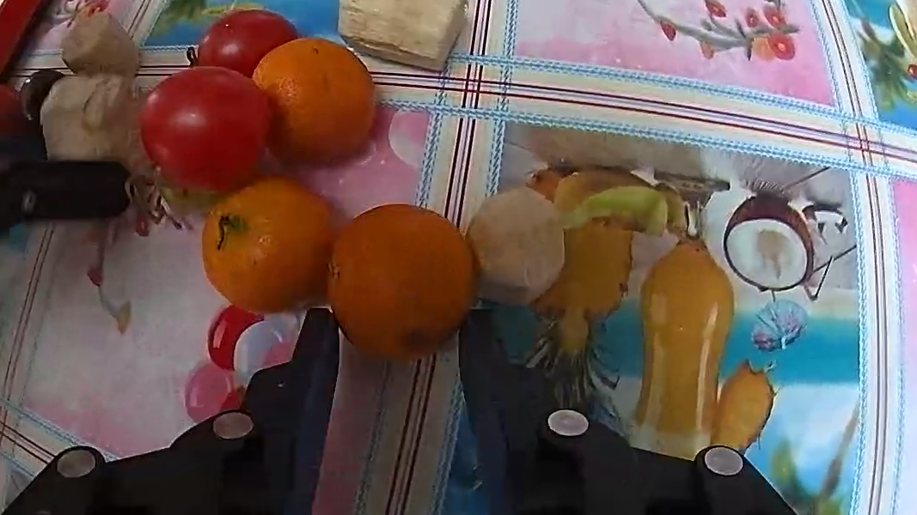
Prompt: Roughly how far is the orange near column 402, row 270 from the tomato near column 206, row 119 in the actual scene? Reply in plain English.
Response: They're about 5.6 centimeters apart.

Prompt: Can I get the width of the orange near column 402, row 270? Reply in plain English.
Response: 3.3 centimeters wide.

